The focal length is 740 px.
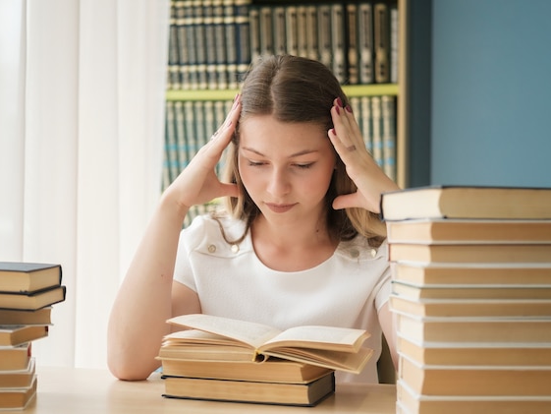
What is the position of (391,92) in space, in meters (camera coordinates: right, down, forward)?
(0.44, -0.43, 2.82)

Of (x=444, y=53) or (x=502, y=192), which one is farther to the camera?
(x=444, y=53)

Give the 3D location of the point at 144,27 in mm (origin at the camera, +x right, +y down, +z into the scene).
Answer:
(-366, -504, 2090)

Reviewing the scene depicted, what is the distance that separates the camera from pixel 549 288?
2.80 ft

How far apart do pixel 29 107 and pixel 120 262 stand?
19.3 inches

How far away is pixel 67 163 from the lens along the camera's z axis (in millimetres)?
1721

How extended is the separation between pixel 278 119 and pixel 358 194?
26 cm

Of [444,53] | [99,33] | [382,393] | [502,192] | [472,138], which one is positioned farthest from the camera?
[444,53]

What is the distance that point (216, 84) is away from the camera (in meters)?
2.95

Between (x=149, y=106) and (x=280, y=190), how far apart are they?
0.83 meters

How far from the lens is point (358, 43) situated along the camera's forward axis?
112 inches

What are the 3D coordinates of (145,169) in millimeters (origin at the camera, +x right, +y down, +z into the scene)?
(-364, -105, 2090)

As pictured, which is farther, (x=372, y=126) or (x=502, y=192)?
(x=372, y=126)

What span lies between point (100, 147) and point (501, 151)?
1.00m

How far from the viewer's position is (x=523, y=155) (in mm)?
1623

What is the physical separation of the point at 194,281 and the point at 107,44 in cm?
67

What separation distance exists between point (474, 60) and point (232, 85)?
3.41ft

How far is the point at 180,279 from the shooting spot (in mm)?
1651

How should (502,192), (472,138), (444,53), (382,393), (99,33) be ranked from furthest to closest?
(444,53) → (472,138) → (99,33) → (382,393) → (502,192)

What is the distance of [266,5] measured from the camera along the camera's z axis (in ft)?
9.98

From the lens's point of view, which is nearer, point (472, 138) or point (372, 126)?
point (472, 138)

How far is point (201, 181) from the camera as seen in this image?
152 centimetres

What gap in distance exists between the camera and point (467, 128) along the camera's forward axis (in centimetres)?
231
